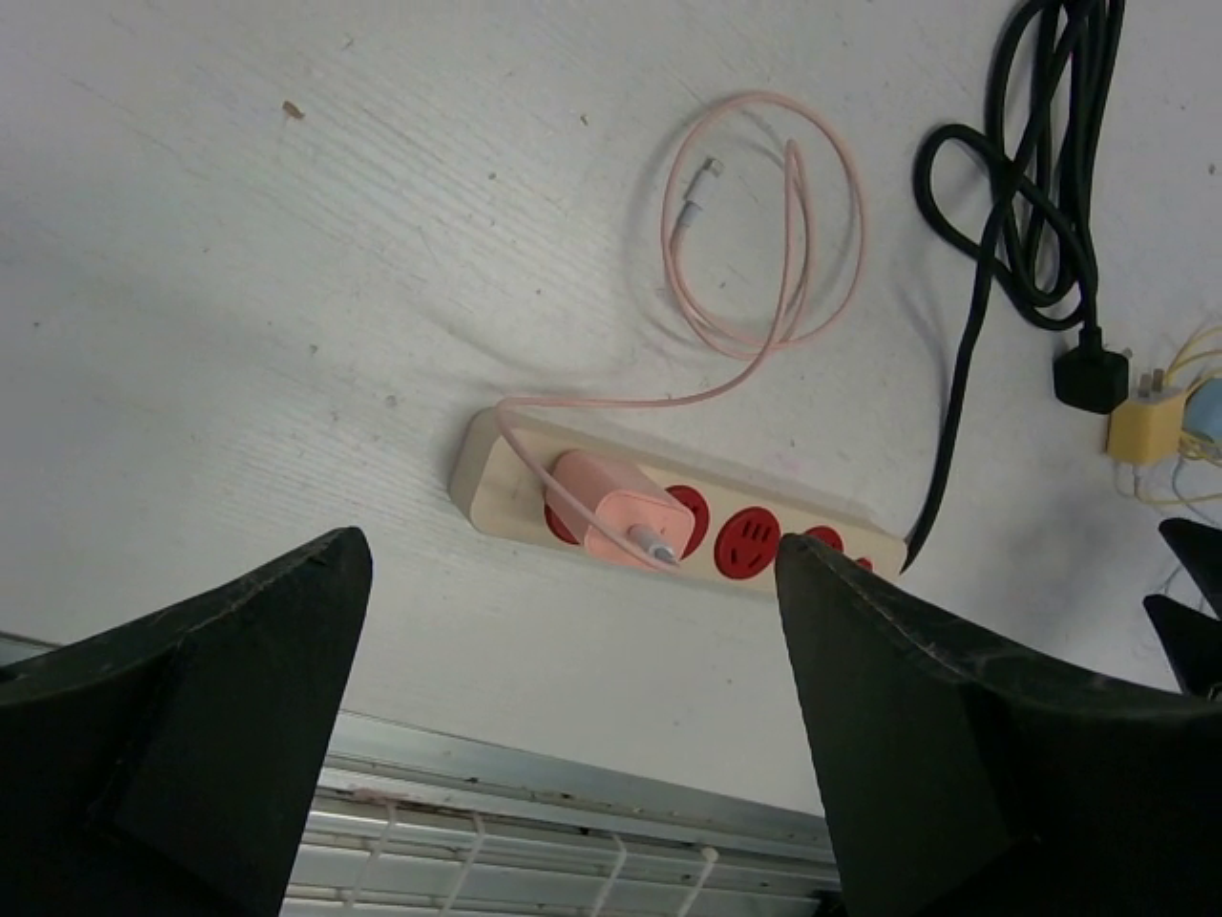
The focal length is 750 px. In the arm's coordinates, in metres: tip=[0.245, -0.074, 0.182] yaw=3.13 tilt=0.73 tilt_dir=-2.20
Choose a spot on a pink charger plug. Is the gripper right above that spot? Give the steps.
Pink charger plug: pixel (613, 488)
Spot straight below the gripper: (388, 391)
Offset right in the image ≈ 0.061 m
Offset up in the image ≈ -0.027 m
Image right, in the arm's axes = (cos(yaw), sin(yaw)) = (cos(3.13), sin(3.13)) = (-1.000, 0.012)
Image up, in the arm's axes = (-sin(yaw), cos(yaw)) = (-0.012, -1.000)
Move = offset right * image right + offset up * image up = 0.061 * (-1.000, 0.012) + (-0.027) * (-0.012, -1.000) = (-0.061, 0.028) m
New position = tip + move = (0.245, -0.074) + (-0.061, 0.028) = (0.184, -0.046) m
Length of the move = sqrt((-0.061)^2 + 0.028^2) = 0.067 m
Lined up (within 0.02 m)? 0.067 >= 0.02, so no
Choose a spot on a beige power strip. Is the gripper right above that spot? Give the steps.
Beige power strip: pixel (493, 488)
Spot straight below the gripper: (388, 391)
Offset right in the image ≈ 0.031 m
Offset up in the image ≈ -0.036 m
Image right, in the arm's axes = (cos(yaw), sin(yaw)) = (cos(3.13), sin(3.13)) = (-1.000, 0.012)
Image up, in the arm's axes = (-sin(yaw), cos(yaw)) = (-0.012, -1.000)
Move = offset right * image right + offset up * image up = 0.031 * (-1.000, 0.012) + (-0.036) * (-0.012, -1.000) = (-0.031, 0.036) m
New position = tip + move = (0.245, -0.074) + (-0.031, 0.036) = (0.214, -0.038) m
Length of the move = sqrt((-0.031)^2 + 0.036^2) = 0.048 m
Lined up (within 0.02 m)? 0.048 >= 0.02, so no
